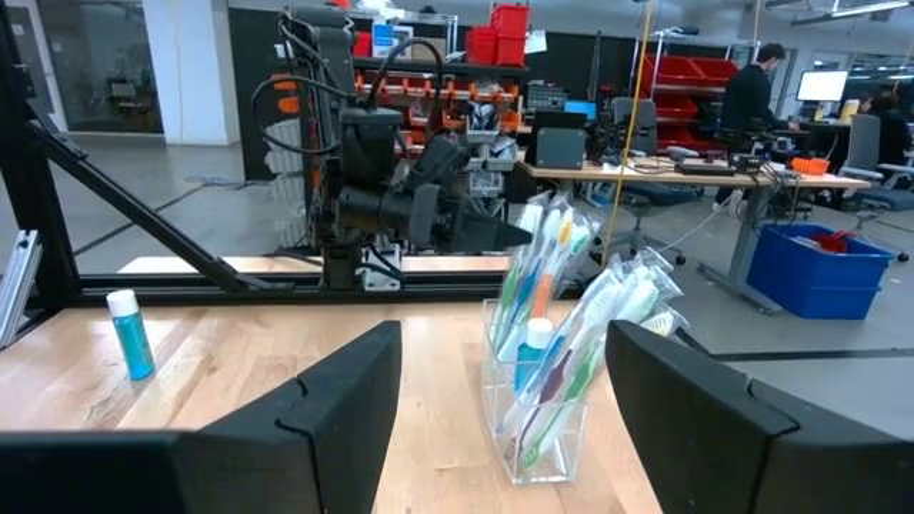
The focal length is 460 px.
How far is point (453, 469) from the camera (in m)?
0.382
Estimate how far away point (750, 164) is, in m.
2.442
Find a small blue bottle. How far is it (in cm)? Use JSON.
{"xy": [122, 299], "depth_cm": 44.8}
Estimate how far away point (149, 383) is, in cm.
46.6
